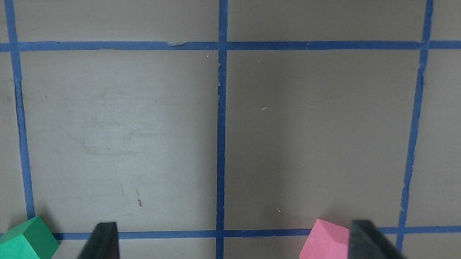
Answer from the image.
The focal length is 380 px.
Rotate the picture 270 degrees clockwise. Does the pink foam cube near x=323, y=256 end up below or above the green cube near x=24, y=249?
Above
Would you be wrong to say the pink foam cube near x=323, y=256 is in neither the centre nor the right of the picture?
Yes
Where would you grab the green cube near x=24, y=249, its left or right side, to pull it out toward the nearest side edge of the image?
Left
